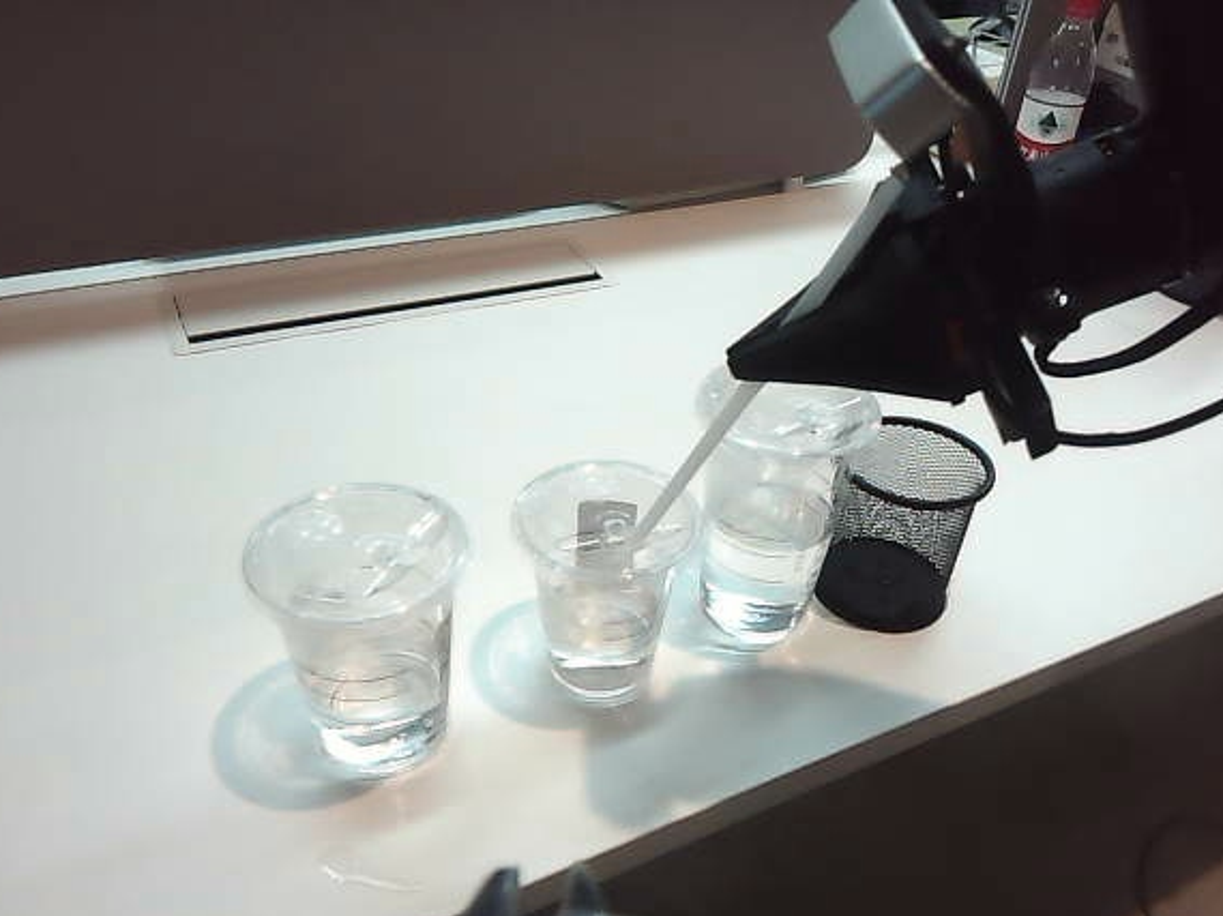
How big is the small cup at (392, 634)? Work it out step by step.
True span ≈ 13.8 cm
Edges: (325, 490), (441, 739)
Span in pixels = √((441 - 325)² + (739 - 490)²) = 275 px
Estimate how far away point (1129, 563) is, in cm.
65.3
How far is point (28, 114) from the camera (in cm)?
75.8
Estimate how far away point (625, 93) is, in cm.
98.4
